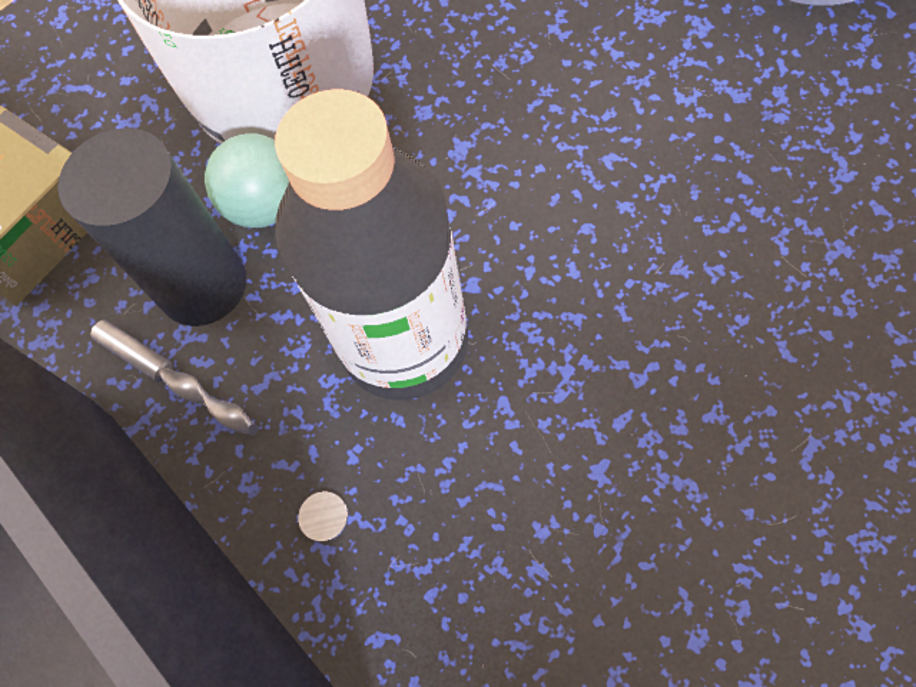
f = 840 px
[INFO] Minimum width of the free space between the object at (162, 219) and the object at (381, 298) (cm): 5
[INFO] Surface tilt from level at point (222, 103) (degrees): 88
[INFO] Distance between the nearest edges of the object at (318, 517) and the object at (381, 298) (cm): 4
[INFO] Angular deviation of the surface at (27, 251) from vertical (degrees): 0
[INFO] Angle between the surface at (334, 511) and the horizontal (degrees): 0
